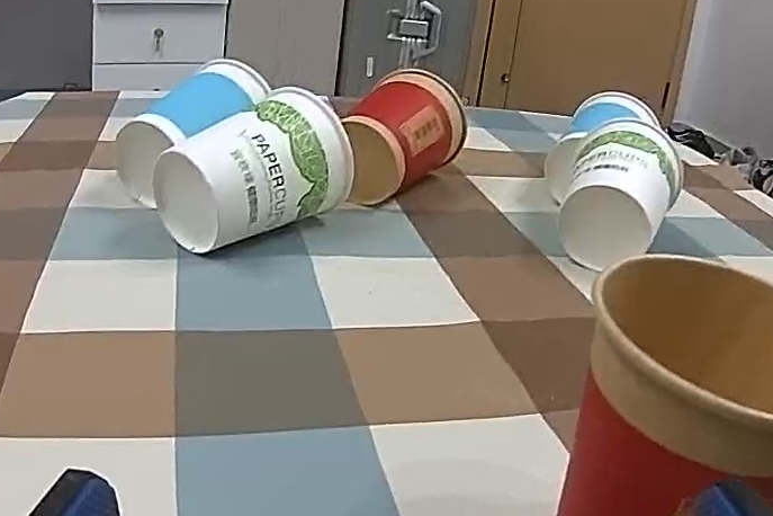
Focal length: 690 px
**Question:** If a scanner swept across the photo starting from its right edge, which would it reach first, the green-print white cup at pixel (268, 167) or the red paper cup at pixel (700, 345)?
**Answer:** The red paper cup.

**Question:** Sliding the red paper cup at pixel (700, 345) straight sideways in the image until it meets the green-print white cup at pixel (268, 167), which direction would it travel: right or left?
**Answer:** Left.

